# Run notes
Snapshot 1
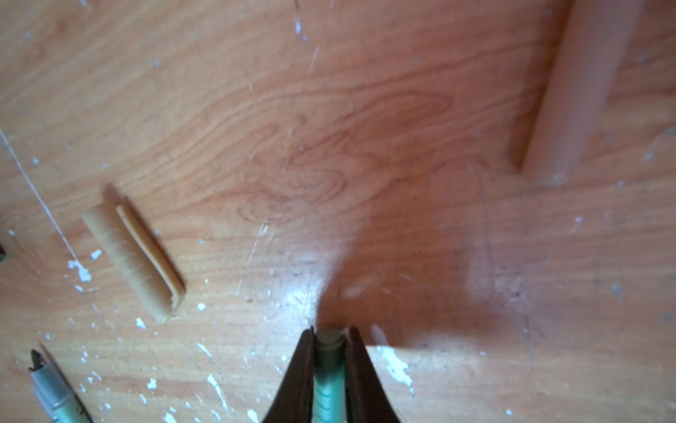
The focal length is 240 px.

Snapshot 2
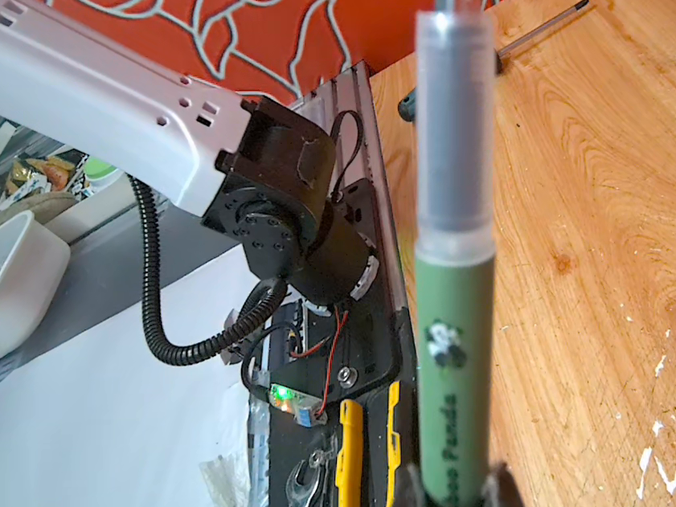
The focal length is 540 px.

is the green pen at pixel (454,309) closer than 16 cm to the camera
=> yes
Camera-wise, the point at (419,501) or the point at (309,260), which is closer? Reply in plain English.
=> The point at (419,501), by the look of it.
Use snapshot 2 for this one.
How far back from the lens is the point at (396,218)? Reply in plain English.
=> About 47.2 cm.
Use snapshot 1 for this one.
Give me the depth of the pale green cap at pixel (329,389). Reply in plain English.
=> Around 8.6 cm.
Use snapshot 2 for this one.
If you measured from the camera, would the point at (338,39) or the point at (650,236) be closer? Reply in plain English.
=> The closer one is the point at (650,236).
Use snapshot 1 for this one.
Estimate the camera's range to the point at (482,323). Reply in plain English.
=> About 8.1 cm.
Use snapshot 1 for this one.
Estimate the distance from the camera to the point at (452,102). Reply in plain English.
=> Approximately 6.7 cm.
